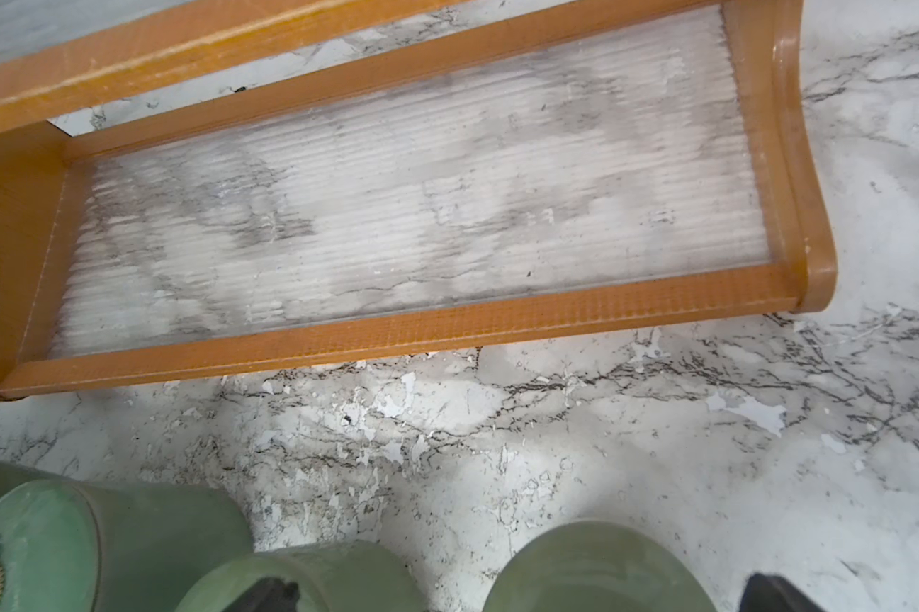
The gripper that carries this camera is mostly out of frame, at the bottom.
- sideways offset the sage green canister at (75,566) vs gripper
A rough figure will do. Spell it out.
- left: one hundred fifty-four millimetres
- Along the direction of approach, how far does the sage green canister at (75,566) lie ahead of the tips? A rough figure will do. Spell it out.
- fifty-three millimetres
